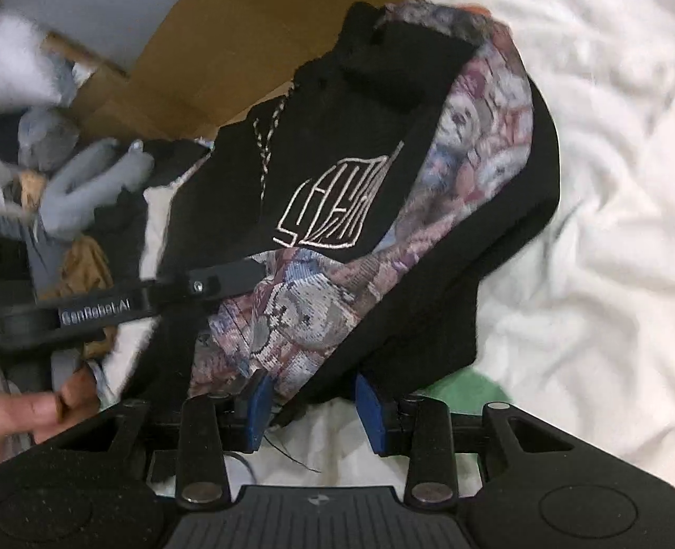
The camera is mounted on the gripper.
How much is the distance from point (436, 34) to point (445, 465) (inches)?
11.4
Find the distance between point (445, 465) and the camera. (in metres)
0.064
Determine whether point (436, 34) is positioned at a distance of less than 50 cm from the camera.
Yes.
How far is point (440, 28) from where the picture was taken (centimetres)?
24.5
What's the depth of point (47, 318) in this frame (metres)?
0.136
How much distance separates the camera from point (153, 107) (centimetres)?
68.9
